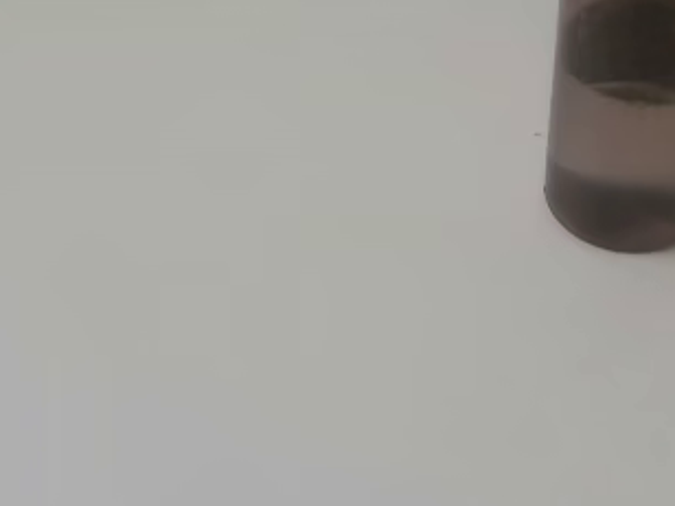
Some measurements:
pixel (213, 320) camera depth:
16.5in
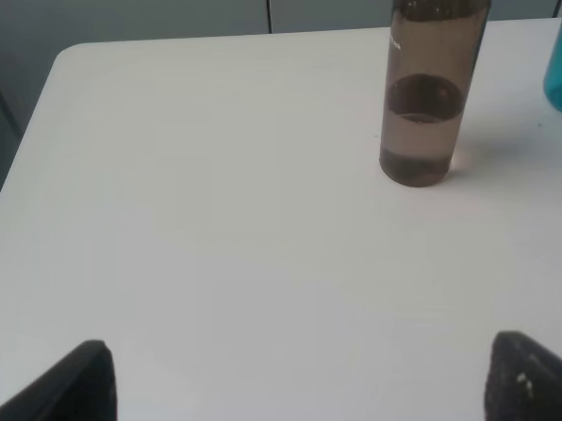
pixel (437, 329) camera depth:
13.7in
